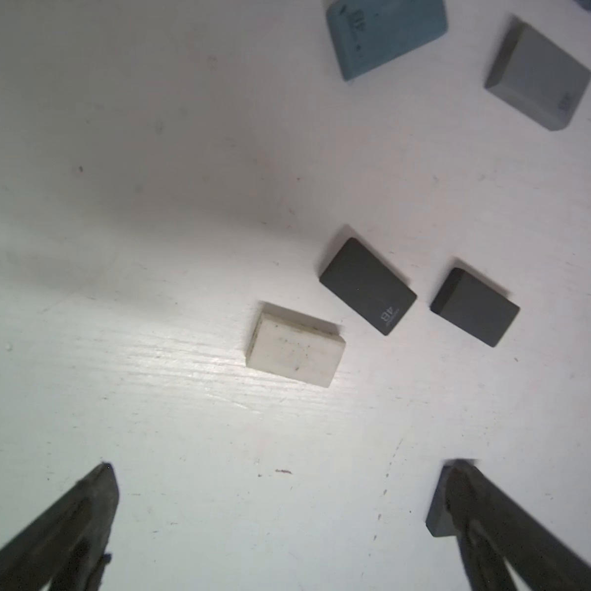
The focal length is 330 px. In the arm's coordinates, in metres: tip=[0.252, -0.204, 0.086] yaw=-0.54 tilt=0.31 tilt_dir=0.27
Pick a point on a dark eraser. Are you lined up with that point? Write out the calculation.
Dark eraser: pixel (359, 279)
Going straight down, the gripper lands at: (254, 368)
Gap right in the picture ≈ 0.051 m
Gap up in the picture ≈ 0.039 m
Picture right, in the arm's axes = (cos(yaw), sin(yaw)) = (cos(-0.54), sin(-0.54)) = (0.858, -0.514)
Picture up, in the arm's axes = (-sin(yaw), cos(yaw)) = (0.514, 0.858)
Move = gap right · picture right + gap up · picture up = 0.051 · (0.858, -0.514) + 0.039 · (0.514, 0.858) = (0.064, 0.007) m
Goal = tip + move = (0.252, -0.204) + (0.064, 0.007) = (0.316, -0.197) m
Distance to move = √(0.064² + 0.007²) = 0.064 m
Lined up (within 0.02 m)? 0.064 ≥ 0.02, so no
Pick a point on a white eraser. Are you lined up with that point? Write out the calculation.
White eraser: pixel (296, 351)
Going straight down, the gripper lands at: (254, 368)
Gap right in the picture ≈ 0.020 m
Gap up in the picture ≈ 0.007 m
Picture right, in the arm's axes = (cos(yaw), sin(yaw)) = (cos(-0.54), sin(-0.54)) = (0.858, -0.514)
Picture up, in the arm's axes = (-sin(yaw), cos(yaw)) = (0.514, 0.858)
Move = gap right · picture right + gap up · picture up = 0.020 · (0.858, -0.514) + 0.007 · (0.514, 0.858) = (0.021, -0.004) m
Goal = tip + move = (0.252, -0.204) + (0.021, -0.004) = (0.273, -0.208) m
Distance to move = √(0.021² + (-0.004)²) = 0.021 m
Lined up (within 0.02 m)? 0.021 ≥ 0.02, so no
